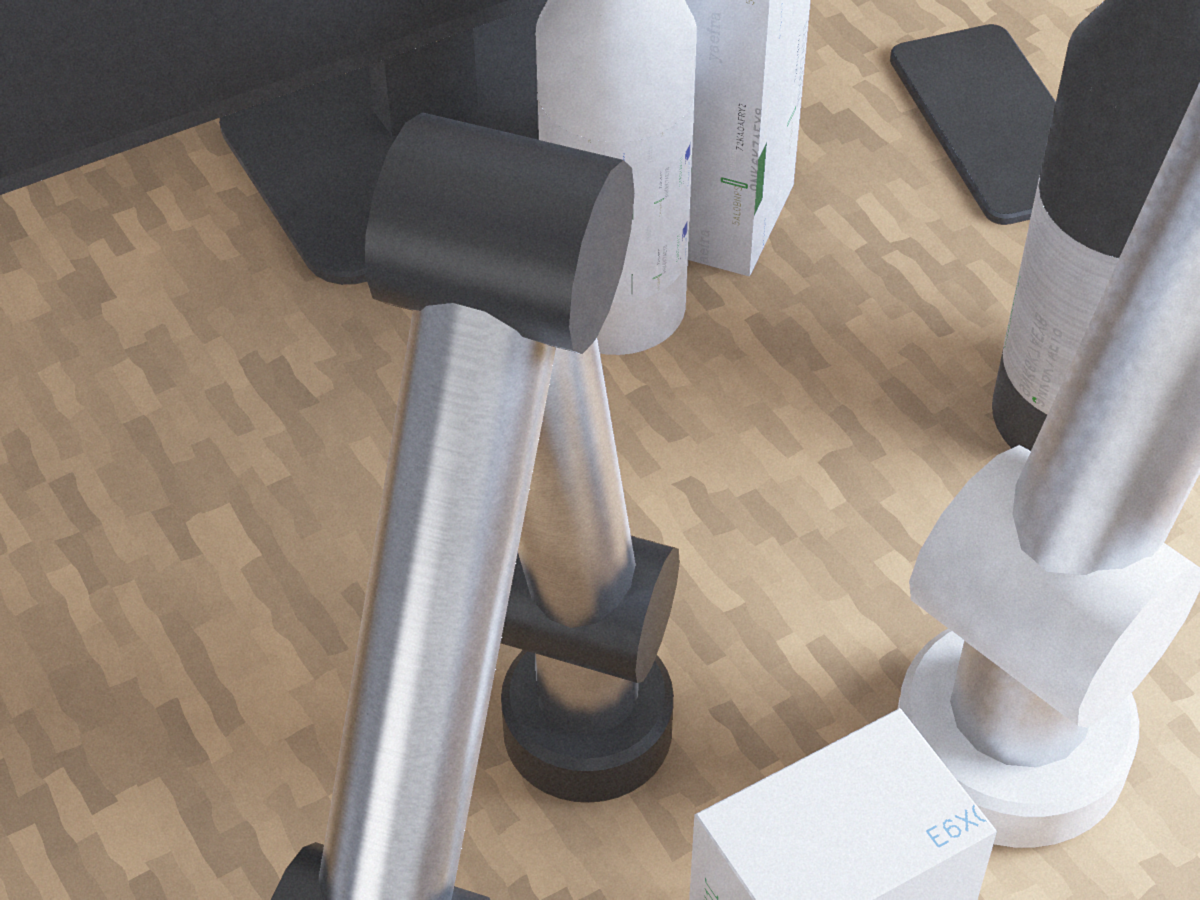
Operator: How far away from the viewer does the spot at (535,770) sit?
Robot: about 36.8 in
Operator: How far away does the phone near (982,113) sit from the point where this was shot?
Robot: about 48.2 in
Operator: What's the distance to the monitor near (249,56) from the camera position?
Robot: about 43.5 in
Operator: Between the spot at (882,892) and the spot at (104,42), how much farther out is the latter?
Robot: about 12.2 in
